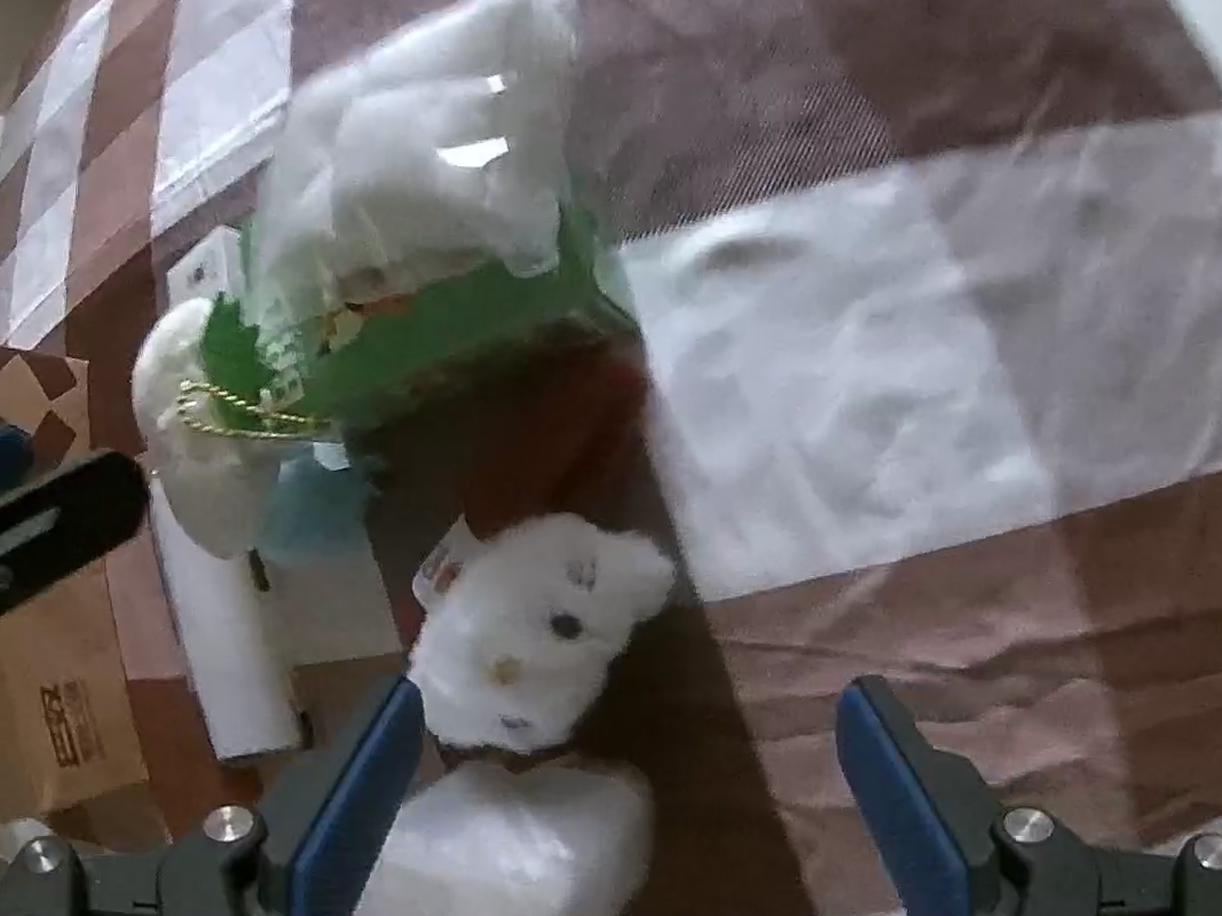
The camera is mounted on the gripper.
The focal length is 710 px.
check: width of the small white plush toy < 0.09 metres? Yep.
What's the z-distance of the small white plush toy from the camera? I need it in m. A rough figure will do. 0.16 metres.
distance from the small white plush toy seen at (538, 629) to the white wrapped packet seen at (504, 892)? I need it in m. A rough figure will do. 0.06 metres.
